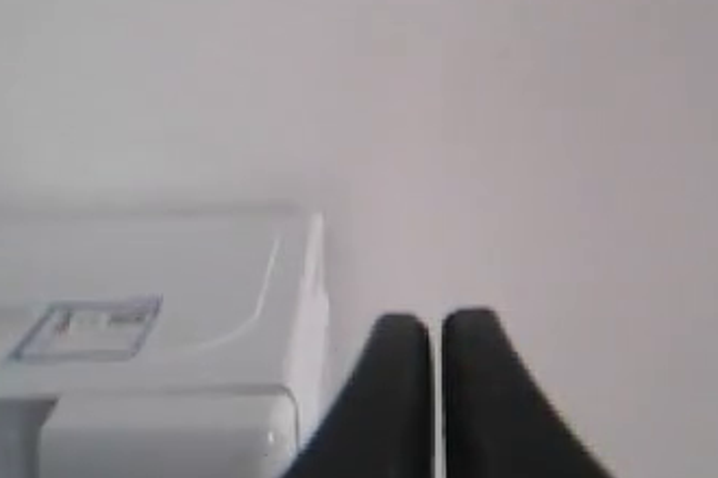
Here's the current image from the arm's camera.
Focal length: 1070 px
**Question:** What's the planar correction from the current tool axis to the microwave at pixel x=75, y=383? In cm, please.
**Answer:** Left: 12.5 centimeters; down: 15.5 centimeters.

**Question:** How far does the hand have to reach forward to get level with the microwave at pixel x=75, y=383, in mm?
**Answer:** ~221 millimeters.

